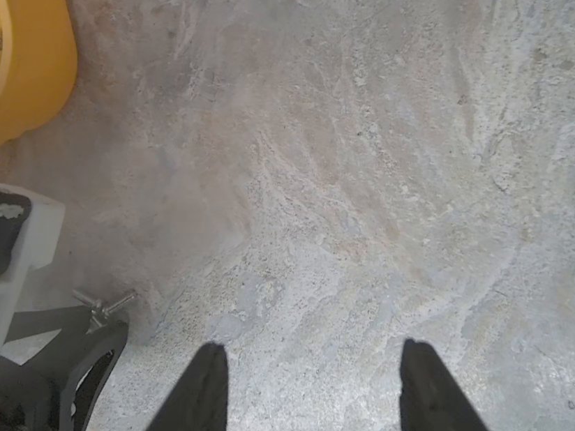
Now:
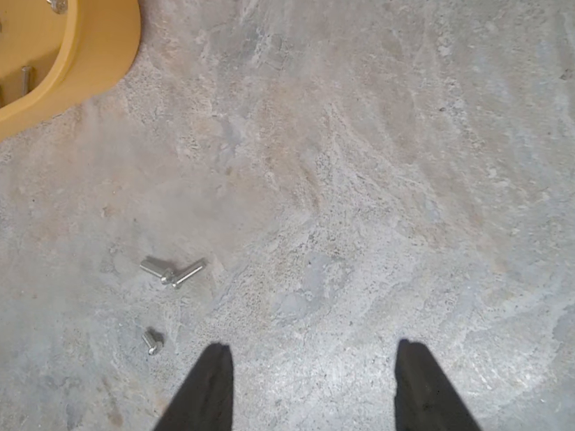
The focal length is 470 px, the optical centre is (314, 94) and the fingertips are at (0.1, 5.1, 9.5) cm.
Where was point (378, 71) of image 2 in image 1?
[302, 100]
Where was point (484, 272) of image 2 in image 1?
[401, 280]
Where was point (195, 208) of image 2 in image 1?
[132, 238]
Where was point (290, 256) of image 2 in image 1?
[224, 279]
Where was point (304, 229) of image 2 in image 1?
[237, 251]
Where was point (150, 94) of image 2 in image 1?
[86, 128]
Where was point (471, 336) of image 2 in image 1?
[391, 341]
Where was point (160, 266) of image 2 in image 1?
[95, 298]
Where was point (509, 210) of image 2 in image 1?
[420, 222]
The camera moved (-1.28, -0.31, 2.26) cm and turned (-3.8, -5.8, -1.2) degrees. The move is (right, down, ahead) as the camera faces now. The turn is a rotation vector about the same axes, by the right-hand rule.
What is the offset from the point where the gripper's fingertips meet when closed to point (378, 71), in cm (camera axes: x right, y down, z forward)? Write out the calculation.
Same point in image 1: (302, 100)
Lens distortion: small
With the camera's turn undone = (302, 100) rotated by (3.8, 5.8, 1.2) degrees = (350, 69)
Shift in x = 350 − 378 = -28 px
Pixels from centre = 350 − 314 = 36 px
Depth = (focal length × move right − pixels from centre × move ahead) ÷ shift = (470 × (-1.28) − 36 × 2.26) ÷ (-28) = (-601.6 − 81.36) ÷ (-28) = -682.96 ÷ (-28) = 24.4 cm
Right of the camera = (x − centre x) × depth ÷ focal length = (378 − 314) × 24.4 ÷ 470 = 3.3 cm
Down from the camera = (y − centre y) × depth ÷ focal length = (71 − 94) × 24.4 ÷ 470 = -1.2 cm
Offset = (right, down, depth) − fingertips = (3.3, -1.2, 24.4) − (0.1, 5.1, 9.5) = (3.2, -6.3, 14.9) cm
Between the fingers? no
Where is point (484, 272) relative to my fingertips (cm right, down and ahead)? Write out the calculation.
Same point in image 1: (401, 280)
Lens distortion: small
With the camera's turn undone = (401, 280) rotated by (3.8, 5.8, 1.2) degrees = (445, 251)
Shift in x = 445 − 484 = -39 px
Pixels from centre = 445 − 314 = 131 px
Depth = (focal length × move right − pixels from centre × move ahead) ÷ shift = (470 × (-1.28) − 131 × 2.26) ÷ (-39) = (-601.6 − 296.06) ÷ (-39) = -897.66 ÷ (-39) = 23.0 cm
Right of the camera ≈ 8.4 cm
Down from the camera ≈ 8.1 cm
Offset = (right, down, depth) − fingertips = (8.4, 8.1, 23.0) − (0.1, 5.1, 9.5) = (8.3, 3.0, 13.5) cm
Between the fingers? no
